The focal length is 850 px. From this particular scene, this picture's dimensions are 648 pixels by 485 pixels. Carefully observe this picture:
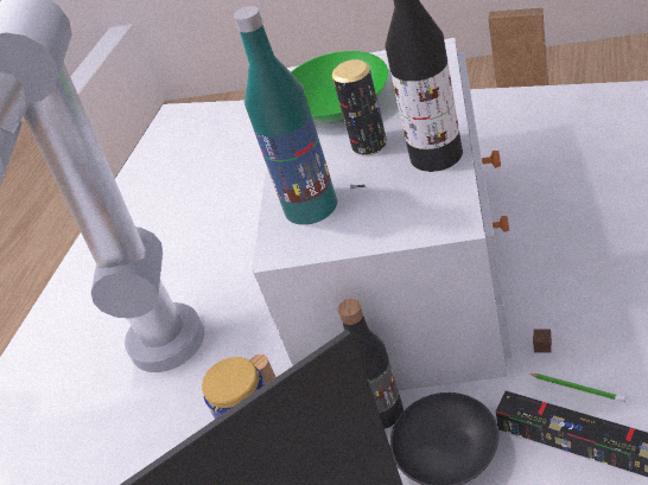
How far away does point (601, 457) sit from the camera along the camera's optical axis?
3.598 feet

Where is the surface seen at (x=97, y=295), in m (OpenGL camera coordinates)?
(-0.338, -0.080, -1.301)

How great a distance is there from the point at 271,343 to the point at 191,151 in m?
0.62

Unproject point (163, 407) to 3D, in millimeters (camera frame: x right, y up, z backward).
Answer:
(-252, -259, -1361)

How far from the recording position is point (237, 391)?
1179mm

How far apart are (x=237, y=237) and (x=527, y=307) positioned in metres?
0.57

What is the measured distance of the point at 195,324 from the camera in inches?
56.19

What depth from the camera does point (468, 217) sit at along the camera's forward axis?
1.09m

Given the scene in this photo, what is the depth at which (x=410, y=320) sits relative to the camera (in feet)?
3.81

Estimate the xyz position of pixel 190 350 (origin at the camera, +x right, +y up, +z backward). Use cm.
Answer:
(-21.8, -17.6, -141.1)

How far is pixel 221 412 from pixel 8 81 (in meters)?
0.51

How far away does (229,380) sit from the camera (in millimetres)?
1198

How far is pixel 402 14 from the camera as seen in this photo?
103.2 centimetres

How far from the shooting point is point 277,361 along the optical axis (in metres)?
1.37

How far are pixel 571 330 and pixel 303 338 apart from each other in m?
0.41

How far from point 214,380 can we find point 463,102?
0.55 metres

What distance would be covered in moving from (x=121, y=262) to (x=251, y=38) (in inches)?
17.77

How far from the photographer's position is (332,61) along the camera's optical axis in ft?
4.55
